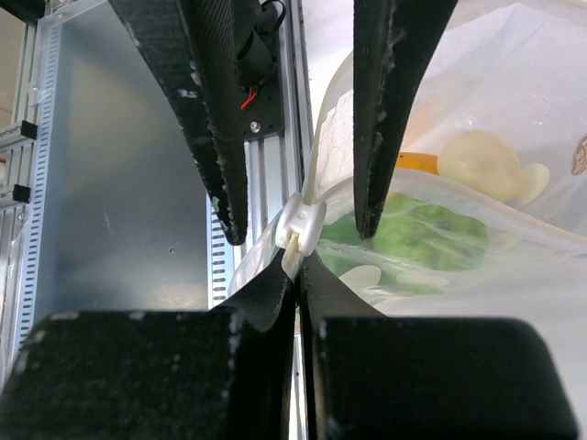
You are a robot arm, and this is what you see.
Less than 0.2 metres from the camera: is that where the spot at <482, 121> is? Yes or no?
no
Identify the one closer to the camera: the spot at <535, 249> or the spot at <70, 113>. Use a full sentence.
When the spot at <535, 249> and the spot at <70, 113> are compared by distance to the camera, the closer is the spot at <535, 249>.
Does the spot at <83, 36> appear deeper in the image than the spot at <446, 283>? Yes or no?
yes
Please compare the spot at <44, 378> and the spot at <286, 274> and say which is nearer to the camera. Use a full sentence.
Comparing the spot at <44, 378> with the spot at <286, 274>, the nearer to the camera is the spot at <44, 378>.
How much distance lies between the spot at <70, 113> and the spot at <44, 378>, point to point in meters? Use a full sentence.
Between the spot at <70, 113> and the spot at <44, 378>, the distance is 0.750 metres.
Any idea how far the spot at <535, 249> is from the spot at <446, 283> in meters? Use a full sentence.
From the spot at <535, 249> to the spot at <446, 283> it is 0.084 metres.
